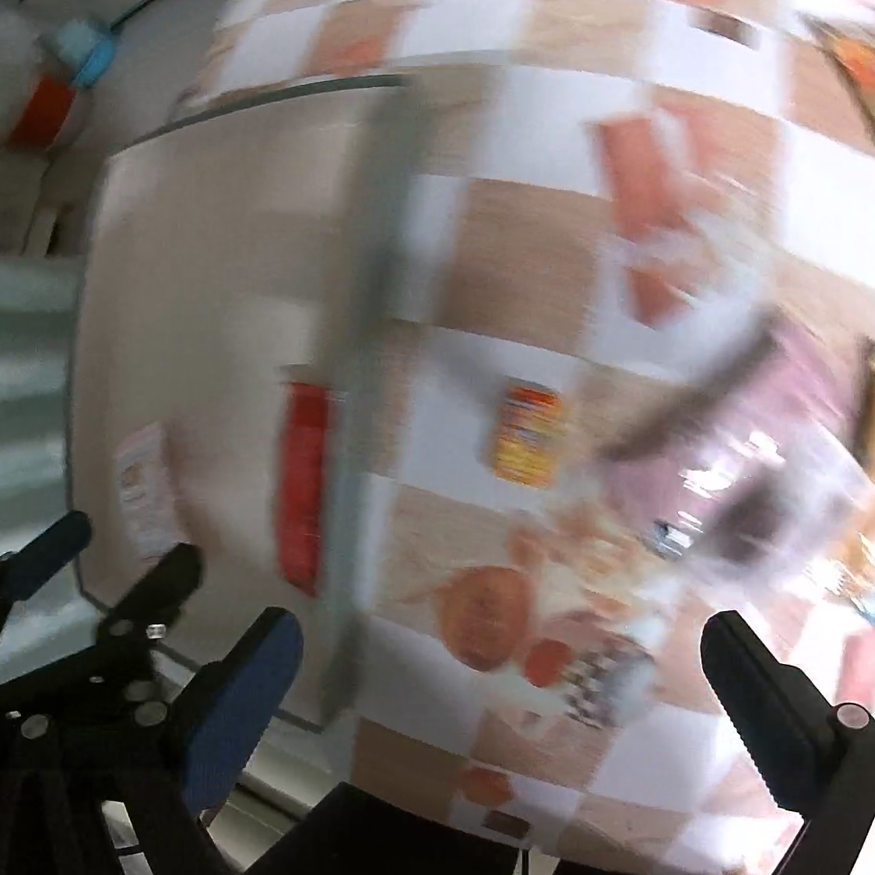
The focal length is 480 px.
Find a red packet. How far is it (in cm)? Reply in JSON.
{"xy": [304, 486], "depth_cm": 17.1}
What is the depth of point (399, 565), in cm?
16.6
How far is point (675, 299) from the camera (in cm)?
12.7
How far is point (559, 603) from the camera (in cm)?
15.1
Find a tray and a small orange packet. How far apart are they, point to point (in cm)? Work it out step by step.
Tray: at (355, 347), depth ~ 15.7 cm
Small orange packet: at (525, 431), depth ~ 14.6 cm
Gap across the image ~ 6.5 cm
Depth gap = 15.7 - 14.6 = 1.1 cm
Total distance = sqrt(gap across the image**2 + depth gap**2) = sqrt(6.5**2 + 1.1**2) = 6.6 cm
